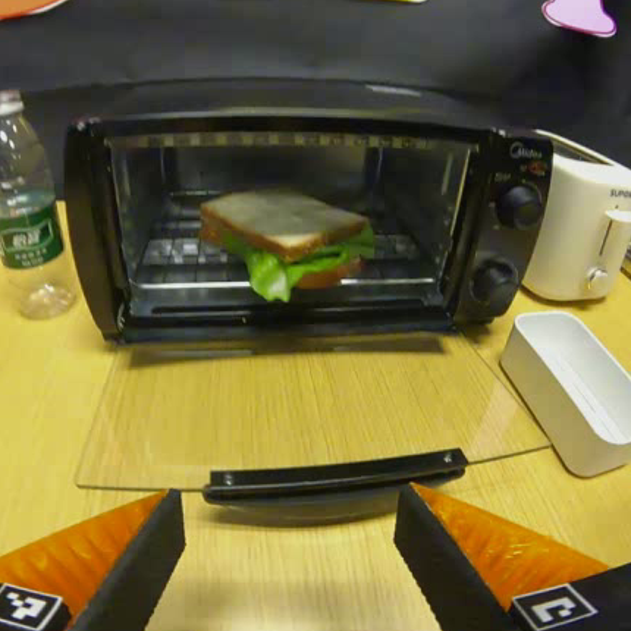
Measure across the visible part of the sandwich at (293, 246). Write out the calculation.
Physical span ≈ 12.1 cm
Edge pixels: (217, 246), (374, 246)
Apparent span = 374 - 217 = 157 px
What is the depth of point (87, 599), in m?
0.07
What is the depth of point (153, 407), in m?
0.30
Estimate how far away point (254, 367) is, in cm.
33.7
